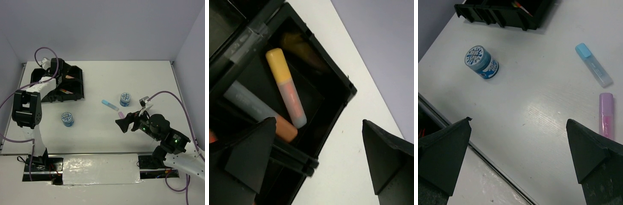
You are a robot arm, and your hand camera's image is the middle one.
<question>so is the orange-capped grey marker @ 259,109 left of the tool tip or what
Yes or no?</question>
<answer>yes</answer>
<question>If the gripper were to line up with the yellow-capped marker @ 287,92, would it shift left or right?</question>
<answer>left</answer>
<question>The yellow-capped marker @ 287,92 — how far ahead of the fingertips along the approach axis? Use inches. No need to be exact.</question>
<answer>approx. 3 in</answer>
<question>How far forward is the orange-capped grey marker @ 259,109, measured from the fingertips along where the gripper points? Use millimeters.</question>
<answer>approx. 39 mm</answer>
